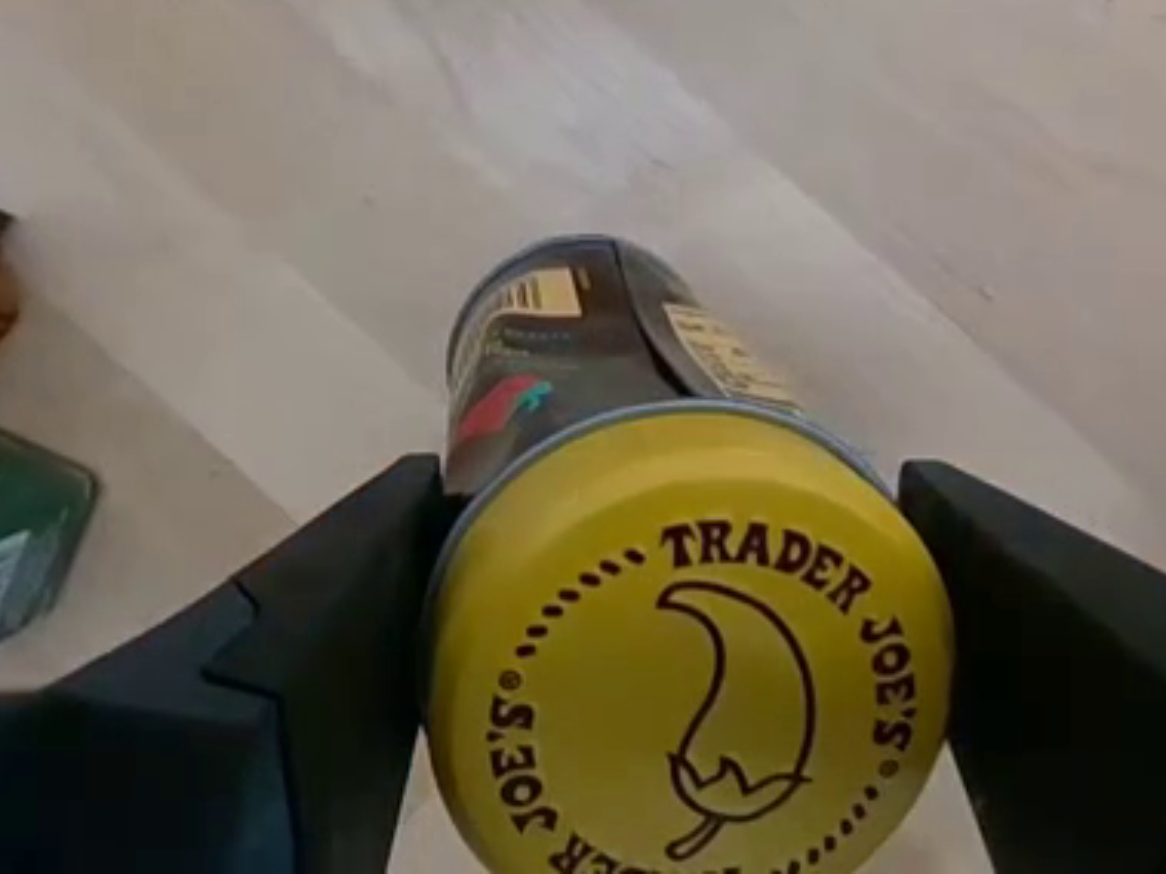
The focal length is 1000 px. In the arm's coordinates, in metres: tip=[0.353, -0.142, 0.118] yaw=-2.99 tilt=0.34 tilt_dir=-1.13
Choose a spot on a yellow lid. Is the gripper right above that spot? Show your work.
Yellow lid: at (687, 663)
Spot straight below the gripper: (678, 491)
Gap right in the image: about 0.001 m
Gap up in the image: about -0.007 m
Image right, in the arm's axes = (cos(yaw), sin(yaw)) = (cos(-2.99), sin(-2.99)) = (-0.989, -0.151)
Image up, in the arm's axes = (-sin(yaw), cos(yaw)) = (0.151, -0.989)
Move = gap right * image right + gap up * image up = 0.001 * (-0.989, -0.151) + (-0.007) * (0.151, -0.989) = (-0.002, 0.007) m
New position = tip + move = (0.353, -0.142) + (-0.002, 0.007) = (0.351, -0.135) m
Length of the move = sqrt((-0.002)^2 + 0.007^2) = 0.007 m
Lined up (within 0.02 m)? 0.007 < 0.02, so yes
